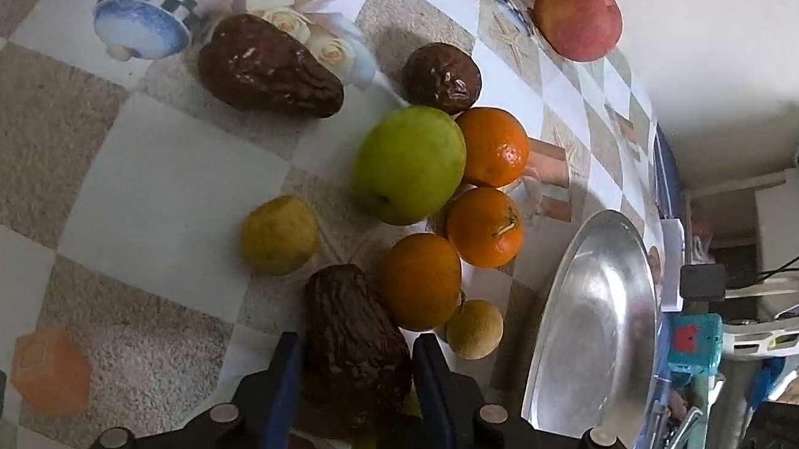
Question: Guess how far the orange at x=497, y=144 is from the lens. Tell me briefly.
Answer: The camera is 0.150 m from the orange at x=497, y=144.

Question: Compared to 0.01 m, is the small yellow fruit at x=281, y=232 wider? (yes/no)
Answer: yes

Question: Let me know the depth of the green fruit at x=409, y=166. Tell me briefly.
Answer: Roughly 0.123 m from the viewpoint.

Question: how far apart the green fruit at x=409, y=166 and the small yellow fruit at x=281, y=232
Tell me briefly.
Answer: Somewhere around 0.048 m.

